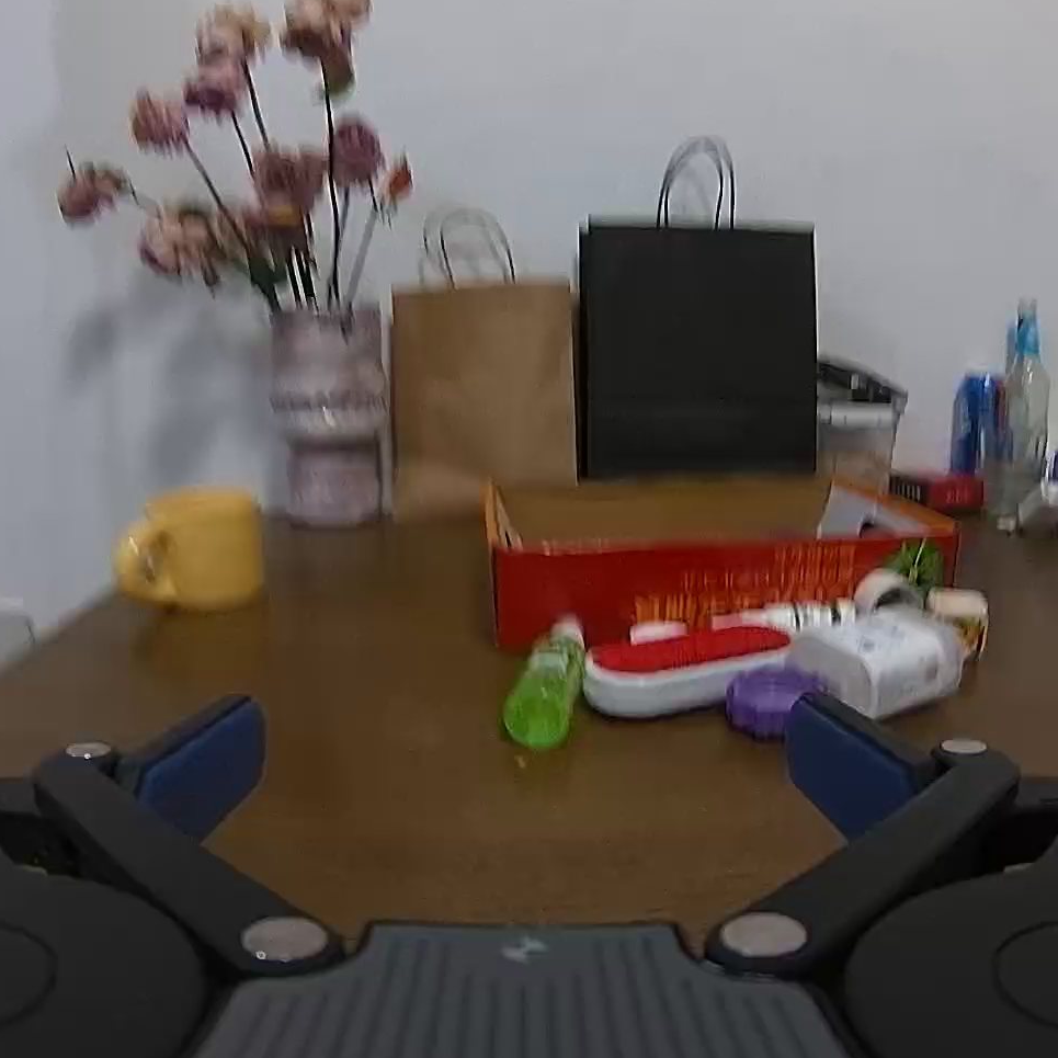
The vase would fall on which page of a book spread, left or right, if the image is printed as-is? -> left
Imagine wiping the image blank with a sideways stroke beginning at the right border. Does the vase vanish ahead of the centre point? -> no
